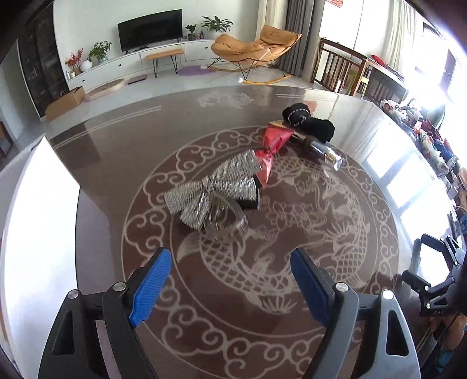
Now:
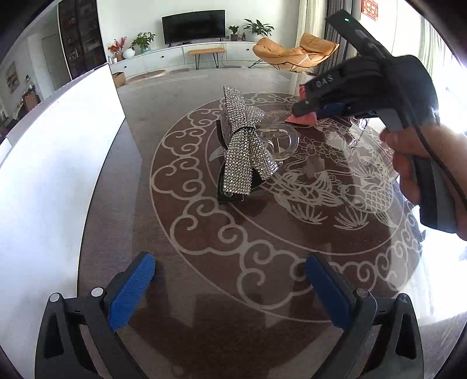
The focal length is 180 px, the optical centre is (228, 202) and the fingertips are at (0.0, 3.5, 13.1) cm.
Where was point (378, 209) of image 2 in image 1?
[349, 274]
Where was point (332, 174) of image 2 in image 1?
[303, 250]
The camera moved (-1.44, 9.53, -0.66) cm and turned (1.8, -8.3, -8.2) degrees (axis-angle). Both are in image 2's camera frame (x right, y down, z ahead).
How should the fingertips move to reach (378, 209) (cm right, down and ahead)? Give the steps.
Same point in image 1: (349, 274)
Lens distortion: too large to triangulate
Depth ≈ 13.8 cm
Right of the camera ≈ 15.5 cm
Down from the camera ≈ 0.7 cm
Offset = (right, down, depth) - fingertips = (15.5, 0.7, 13.8) - (0.0, 3.5, 13.1) = (15.5, -2.8, 0.7) cm
Between the fingers? no
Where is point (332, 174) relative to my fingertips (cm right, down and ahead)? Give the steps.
Same point in image 1: (303, 250)
Lens distortion: too large to triangulate
Depth ≈ 16.2 cm
Right of the camera ≈ 10.6 cm
Down from the camera ≈ -2.9 cm
Offset = (right, down, depth) - fingertips = (10.6, -2.9, 16.2) - (0.0, 3.5, 13.1) = (10.6, -6.4, 3.1) cm
Between the fingers? no
